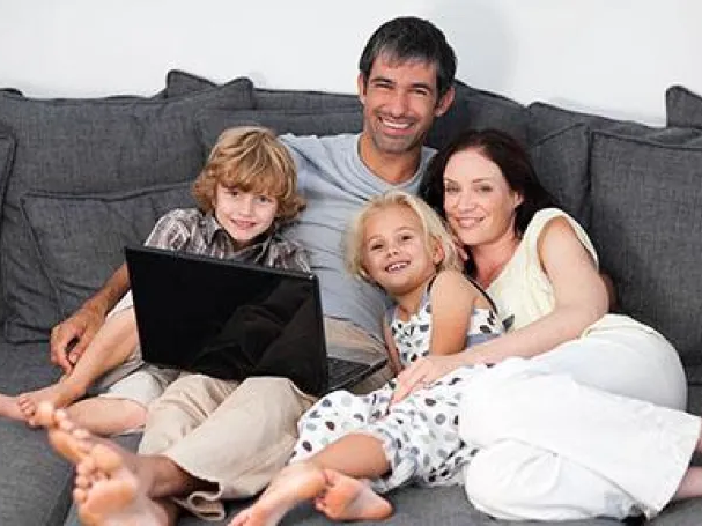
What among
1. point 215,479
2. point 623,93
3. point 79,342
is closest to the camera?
point 215,479

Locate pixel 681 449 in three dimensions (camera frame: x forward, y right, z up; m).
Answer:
(2.15, 0.50, -0.28)

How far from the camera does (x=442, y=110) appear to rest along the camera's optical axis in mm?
2884

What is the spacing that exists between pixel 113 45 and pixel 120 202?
59 centimetres

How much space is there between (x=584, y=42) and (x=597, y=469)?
1346 mm

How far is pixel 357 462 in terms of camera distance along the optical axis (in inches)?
83.6

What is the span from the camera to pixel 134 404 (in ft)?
8.10

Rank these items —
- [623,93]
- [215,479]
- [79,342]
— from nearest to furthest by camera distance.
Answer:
[215,479] < [79,342] < [623,93]

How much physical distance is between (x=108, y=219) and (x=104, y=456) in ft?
3.14

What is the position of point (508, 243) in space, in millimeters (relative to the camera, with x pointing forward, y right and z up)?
(2701, 296, 37)

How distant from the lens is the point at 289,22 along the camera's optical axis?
3.25m

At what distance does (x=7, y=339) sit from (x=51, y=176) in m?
0.34

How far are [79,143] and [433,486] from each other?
113 centimetres

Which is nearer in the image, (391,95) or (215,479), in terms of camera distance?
(215,479)

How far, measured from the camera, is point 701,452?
2244 mm

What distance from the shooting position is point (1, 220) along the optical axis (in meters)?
2.92

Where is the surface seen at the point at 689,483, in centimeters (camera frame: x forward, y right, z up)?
(219, 52, -34)

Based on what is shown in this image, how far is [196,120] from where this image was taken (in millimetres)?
2961

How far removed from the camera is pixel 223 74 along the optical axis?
3.28 m

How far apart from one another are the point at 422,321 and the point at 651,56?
0.97 m

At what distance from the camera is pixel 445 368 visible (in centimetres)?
237

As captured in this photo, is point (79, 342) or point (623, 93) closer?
point (79, 342)
